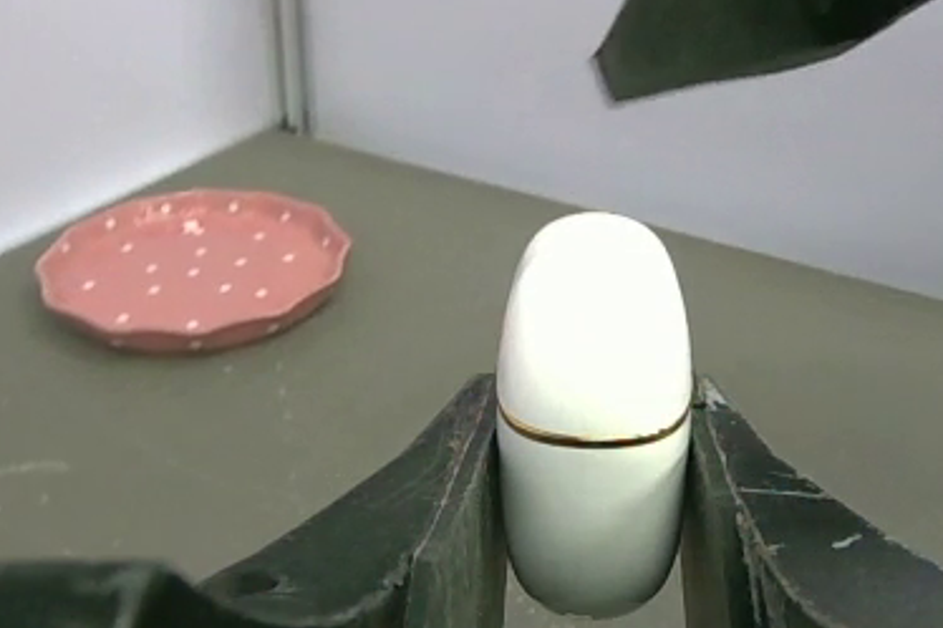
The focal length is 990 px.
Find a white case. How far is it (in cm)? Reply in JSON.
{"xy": [591, 349], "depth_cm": 10.4}
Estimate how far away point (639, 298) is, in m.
0.11
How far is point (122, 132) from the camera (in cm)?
79.8
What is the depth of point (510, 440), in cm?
10.9
